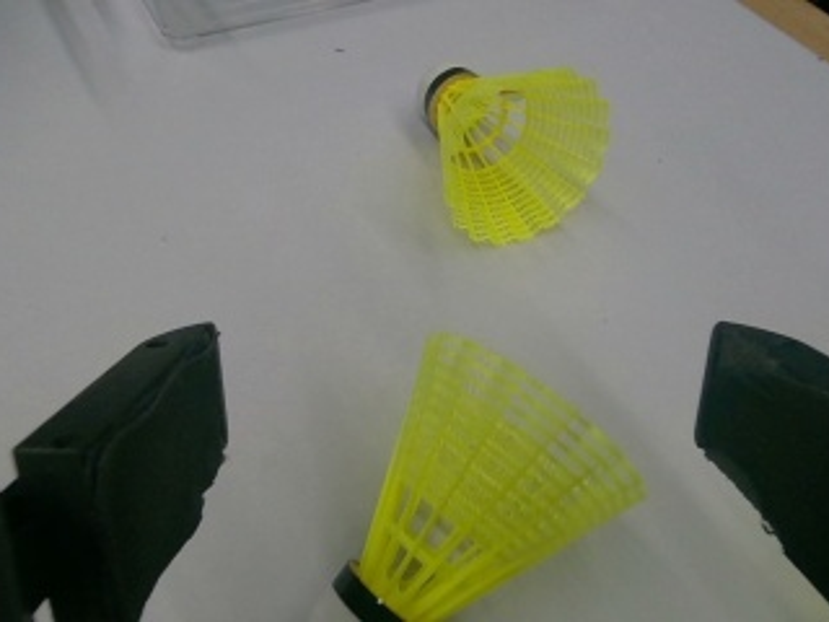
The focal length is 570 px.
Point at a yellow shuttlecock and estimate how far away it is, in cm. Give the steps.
Pixel: (506, 198)
Edge pixels: (514, 76), (514, 239)
Size in pixels = 239 - 76 = 163 px
True size ≈ 5.9 cm
Depth = focal length * true size / size in pixels = 570 * 5.9 / 163 = 20.6 cm
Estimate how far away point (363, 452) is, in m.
0.167
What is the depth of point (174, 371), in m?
0.078
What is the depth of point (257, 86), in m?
0.247
